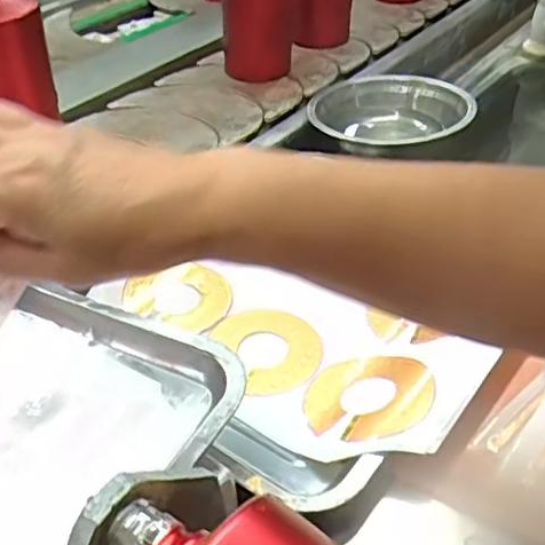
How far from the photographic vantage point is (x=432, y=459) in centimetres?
39.8

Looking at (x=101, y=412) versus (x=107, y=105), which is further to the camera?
(x=107, y=105)

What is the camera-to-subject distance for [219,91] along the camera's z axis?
0.824m

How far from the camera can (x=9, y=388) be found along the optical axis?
417 millimetres

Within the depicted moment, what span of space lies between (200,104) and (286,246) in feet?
1.733

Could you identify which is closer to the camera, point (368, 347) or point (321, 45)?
point (368, 347)

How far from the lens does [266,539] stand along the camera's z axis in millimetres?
241

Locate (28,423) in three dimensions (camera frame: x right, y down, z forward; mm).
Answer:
(-140, 86, 396)

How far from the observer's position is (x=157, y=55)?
0.986 metres

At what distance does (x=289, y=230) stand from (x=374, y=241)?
0.118ft

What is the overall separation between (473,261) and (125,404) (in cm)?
22.1

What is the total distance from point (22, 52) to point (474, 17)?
75.6cm

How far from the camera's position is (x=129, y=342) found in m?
0.433

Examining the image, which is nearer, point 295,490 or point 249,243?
point 249,243

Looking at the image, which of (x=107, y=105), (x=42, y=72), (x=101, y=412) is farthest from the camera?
(x=107, y=105)

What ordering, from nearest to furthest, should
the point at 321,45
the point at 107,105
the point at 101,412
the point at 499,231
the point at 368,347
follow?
the point at 499,231
the point at 101,412
the point at 368,347
the point at 107,105
the point at 321,45

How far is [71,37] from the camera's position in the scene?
977mm

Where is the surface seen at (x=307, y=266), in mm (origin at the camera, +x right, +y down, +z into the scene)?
(15, -3, 299)

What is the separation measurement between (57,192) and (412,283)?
15.6 centimetres

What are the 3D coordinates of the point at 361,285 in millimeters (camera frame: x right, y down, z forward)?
(39, 6, 309)

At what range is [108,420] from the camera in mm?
399

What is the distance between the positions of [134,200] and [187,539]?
0.132 metres

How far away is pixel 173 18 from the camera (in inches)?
41.70
